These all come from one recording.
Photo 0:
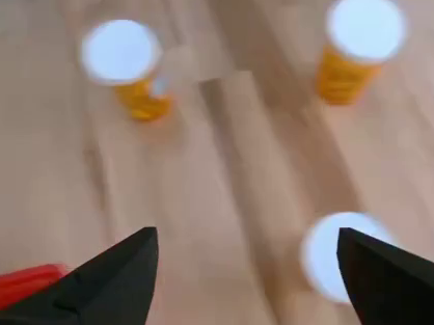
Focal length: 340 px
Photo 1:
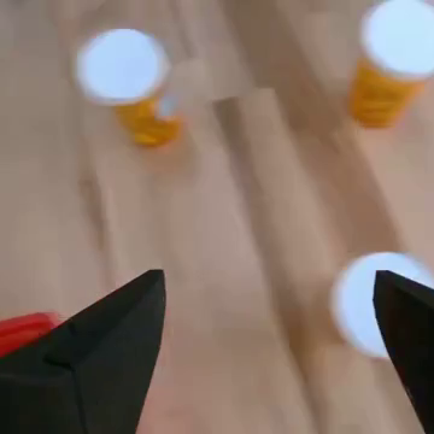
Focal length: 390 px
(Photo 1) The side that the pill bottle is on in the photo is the left.
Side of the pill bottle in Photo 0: left.
